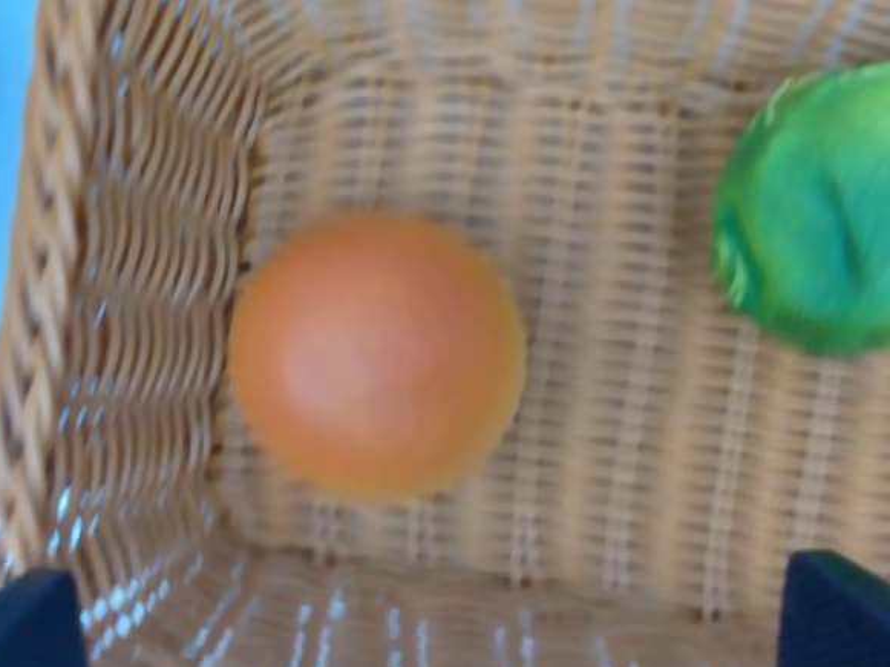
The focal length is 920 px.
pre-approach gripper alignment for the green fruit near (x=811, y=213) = 3.1 in right, 1.3 in up
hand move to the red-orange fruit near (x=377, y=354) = 0.3 in left, 0.3 in up, 2.8 in forward
